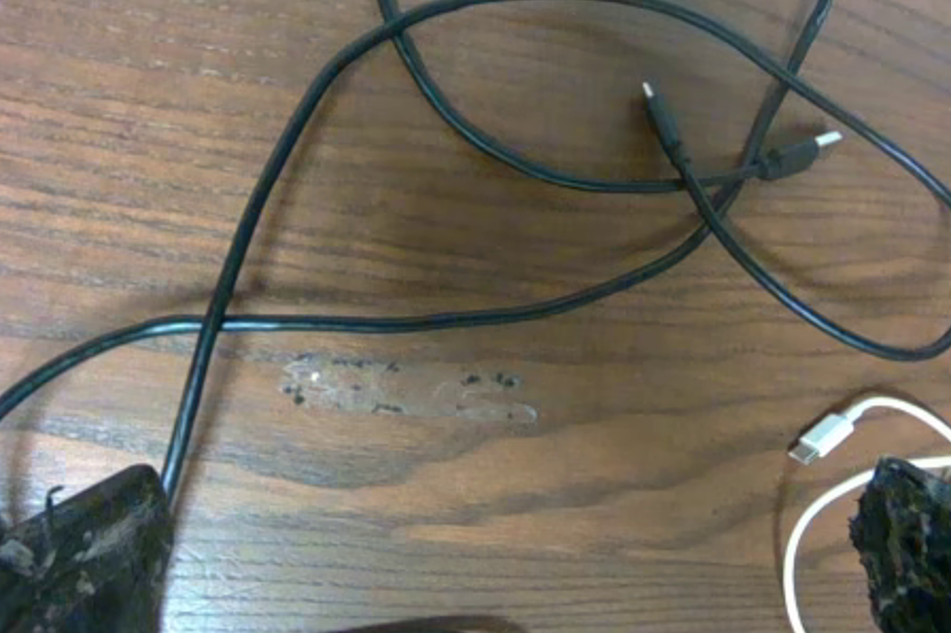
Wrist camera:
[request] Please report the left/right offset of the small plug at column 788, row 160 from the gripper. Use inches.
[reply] 4.2 inches right
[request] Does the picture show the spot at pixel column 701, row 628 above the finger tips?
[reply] no
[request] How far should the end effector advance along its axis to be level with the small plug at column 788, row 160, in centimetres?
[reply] 18.2 centimetres
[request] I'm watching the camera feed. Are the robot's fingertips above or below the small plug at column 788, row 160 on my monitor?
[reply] below
